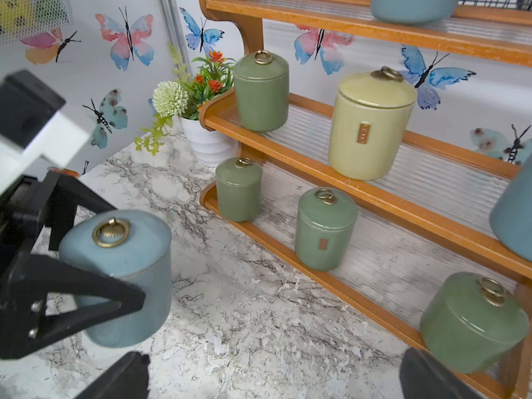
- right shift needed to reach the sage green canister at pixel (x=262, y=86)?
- No.
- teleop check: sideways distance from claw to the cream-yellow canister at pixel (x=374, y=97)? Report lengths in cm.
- 10 cm right, roughly.
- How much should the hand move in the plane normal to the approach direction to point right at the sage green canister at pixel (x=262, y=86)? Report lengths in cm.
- You'd move 1 cm left and 7 cm up.
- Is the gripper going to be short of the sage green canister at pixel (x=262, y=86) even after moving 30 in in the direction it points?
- No.
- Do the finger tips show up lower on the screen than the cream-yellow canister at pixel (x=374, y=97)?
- Yes.
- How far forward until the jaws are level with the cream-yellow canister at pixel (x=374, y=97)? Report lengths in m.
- 0.22 m or so.
